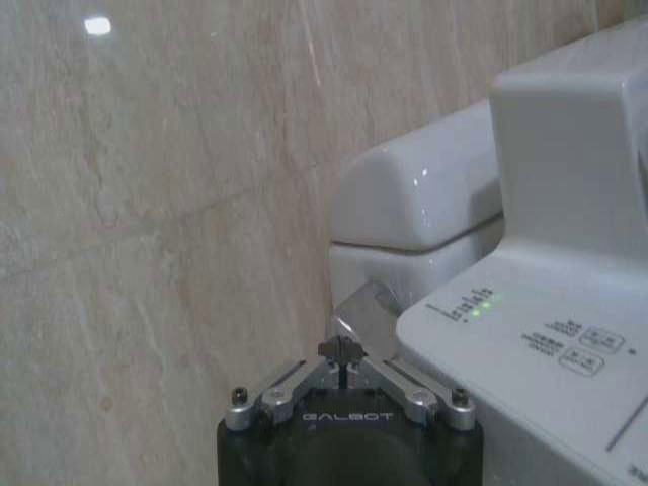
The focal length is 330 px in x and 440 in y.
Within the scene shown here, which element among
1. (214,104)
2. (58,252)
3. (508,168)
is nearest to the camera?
(508,168)

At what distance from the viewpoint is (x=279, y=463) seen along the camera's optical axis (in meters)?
0.103

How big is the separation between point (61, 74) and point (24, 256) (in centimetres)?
11.7

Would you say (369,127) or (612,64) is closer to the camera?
(612,64)

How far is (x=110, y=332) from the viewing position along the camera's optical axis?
277 mm

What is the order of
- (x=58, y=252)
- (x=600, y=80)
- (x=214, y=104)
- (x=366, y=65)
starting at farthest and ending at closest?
1. (x=366, y=65)
2. (x=214, y=104)
3. (x=58, y=252)
4. (x=600, y=80)

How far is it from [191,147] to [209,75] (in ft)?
0.188

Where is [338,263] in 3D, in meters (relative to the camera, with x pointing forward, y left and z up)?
(0.322, -0.009, -0.010)

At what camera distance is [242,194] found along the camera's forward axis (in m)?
0.328

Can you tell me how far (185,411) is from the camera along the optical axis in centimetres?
29.8

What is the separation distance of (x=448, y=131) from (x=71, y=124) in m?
0.310

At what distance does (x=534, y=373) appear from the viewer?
116mm

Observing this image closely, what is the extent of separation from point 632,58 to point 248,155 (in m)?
0.288

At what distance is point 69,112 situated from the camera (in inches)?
10.63

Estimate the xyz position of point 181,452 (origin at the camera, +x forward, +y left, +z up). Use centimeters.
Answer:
(29.5, 13.5, -13.9)

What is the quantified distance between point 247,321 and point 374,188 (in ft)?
0.533

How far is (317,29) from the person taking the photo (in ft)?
1.204

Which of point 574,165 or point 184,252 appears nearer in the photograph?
point 574,165

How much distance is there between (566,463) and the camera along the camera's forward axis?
0.093 m

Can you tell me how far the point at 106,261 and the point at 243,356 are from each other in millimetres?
137

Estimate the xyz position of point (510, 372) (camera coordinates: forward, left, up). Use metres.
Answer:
(0.120, -0.067, -0.034)

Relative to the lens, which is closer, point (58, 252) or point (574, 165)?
point (574, 165)

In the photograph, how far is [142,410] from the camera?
28.4cm
